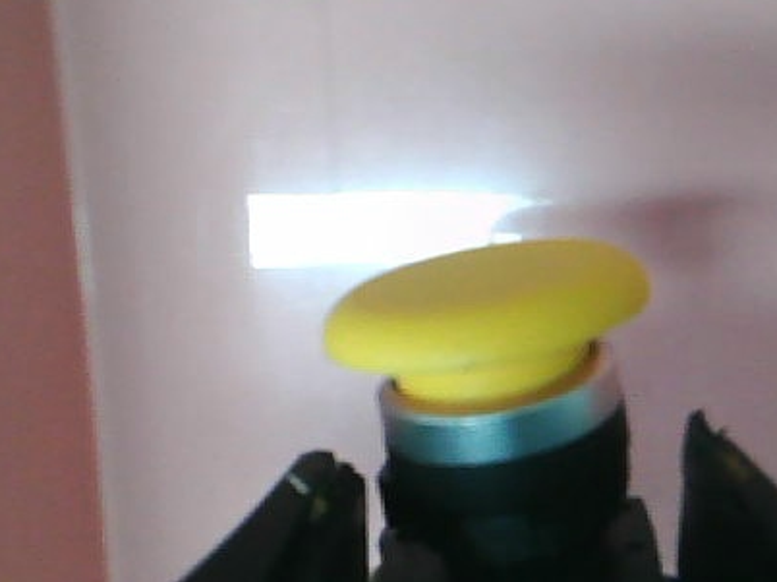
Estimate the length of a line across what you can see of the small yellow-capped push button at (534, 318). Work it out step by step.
Actual size ≈ 3.7 cm
Edges: (336, 360), (647, 295)
Size in pixels = √((647 - 336)² + (360 - 295)²) = 318 px
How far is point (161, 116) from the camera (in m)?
0.209
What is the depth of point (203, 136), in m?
0.209
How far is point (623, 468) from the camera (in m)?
0.109
